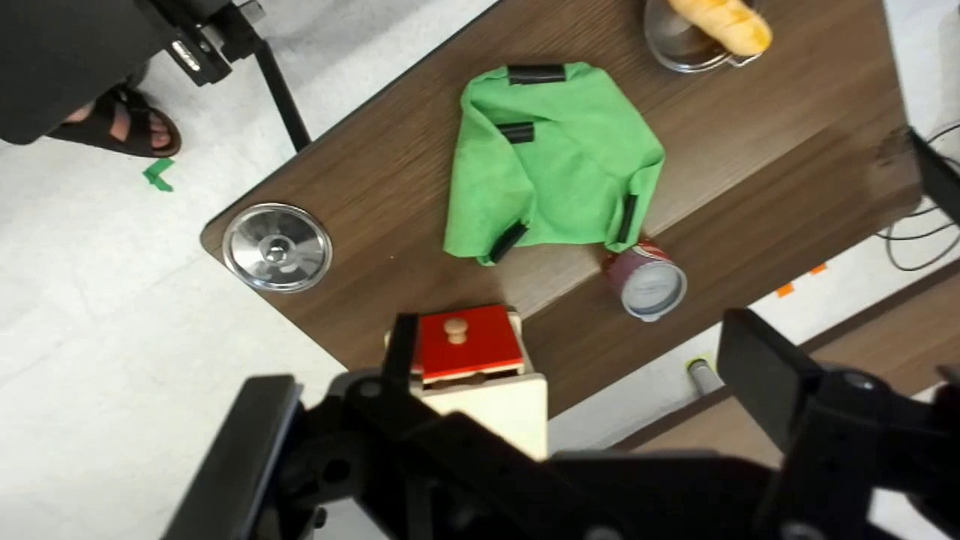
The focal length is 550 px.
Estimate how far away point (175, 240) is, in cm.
123.8
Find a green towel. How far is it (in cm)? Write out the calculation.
Pixel: (555, 182)
Edges: (453, 168), (664, 156)
Span in pixels = √((664 − 453)² + (168 − 156)²) = 211 px
Physical span ≈ 20.0 cm
Distance from the camera = focal length × physical span / span in pixels = 550 × 20.0 / 211 = 52.1 cm
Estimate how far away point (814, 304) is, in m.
1.69
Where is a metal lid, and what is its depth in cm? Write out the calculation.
Pixel: (278, 248)
Edges: (222, 240), (332, 254)
Span in pixels = √((332 − 222)² + (254 − 240)²) = 111 px
Physical span ≈ 10.0 cm
Distance from the camera = focal length × physical span / span in pixels = 550 × 10.0 / 111 = 49.5 cm
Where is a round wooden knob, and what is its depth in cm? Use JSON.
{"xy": [454, 325], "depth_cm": 53.9}
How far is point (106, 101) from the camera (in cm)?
100.6
